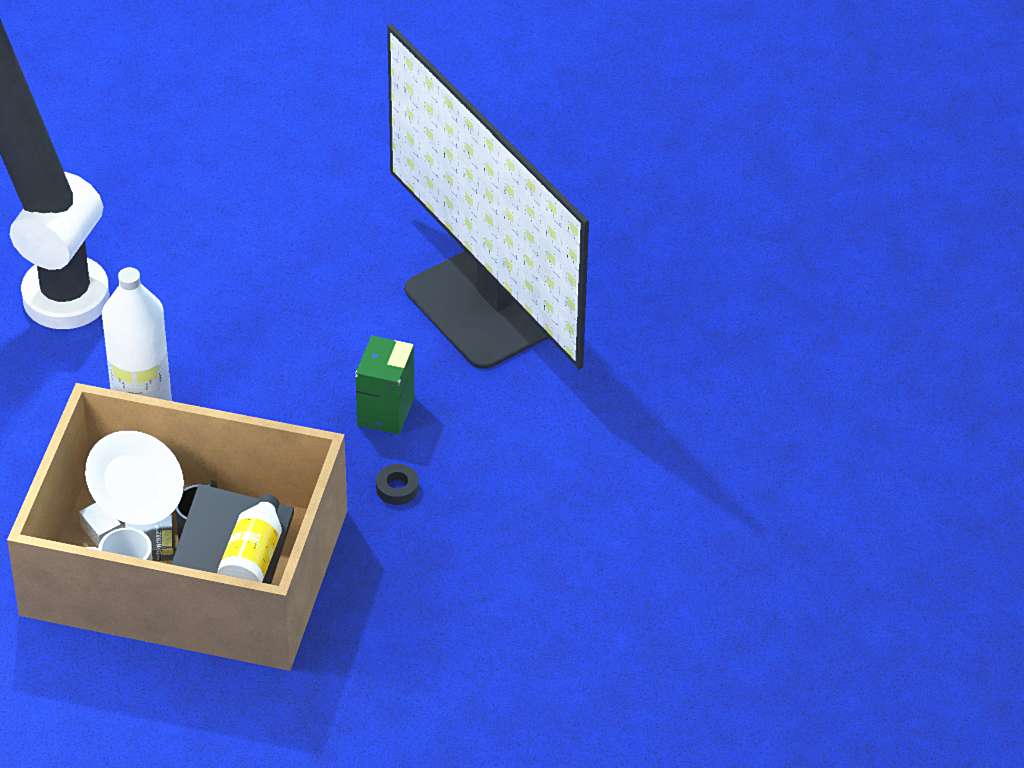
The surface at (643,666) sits 15.9 ft from the camera.
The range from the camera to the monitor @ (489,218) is 16.8 ft.
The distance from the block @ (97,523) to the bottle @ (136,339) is 0.9 ft.
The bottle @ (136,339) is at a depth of 16.2 ft.
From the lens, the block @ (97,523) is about 16.3 ft away.
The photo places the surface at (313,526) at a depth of 15.8 ft.
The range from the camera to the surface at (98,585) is 15.7 ft.
